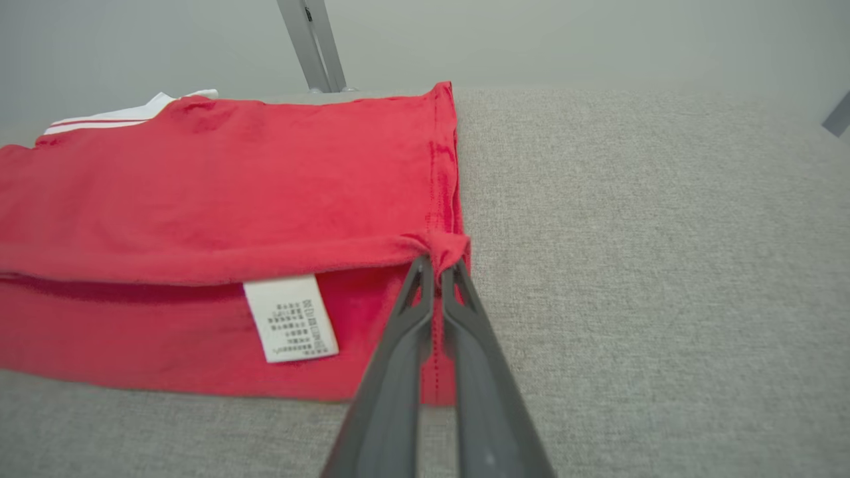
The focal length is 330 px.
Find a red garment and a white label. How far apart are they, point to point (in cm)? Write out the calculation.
Red garment: at (222, 194), depth: about 21.2 cm
White label: at (284, 299), depth: about 11.4 cm
Offset in the image plane: about 9.7 cm
Depth offset = 21.2 - 11.4 = 9.8 cm
Distance = sqrt(offset in the image plane^2 + depth offset^2) = sqrt(9.7^2 + 9.8^2) = 13.8 cm
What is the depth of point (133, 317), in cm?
14.5
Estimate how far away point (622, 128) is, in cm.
24.3
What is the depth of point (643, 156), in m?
0.219
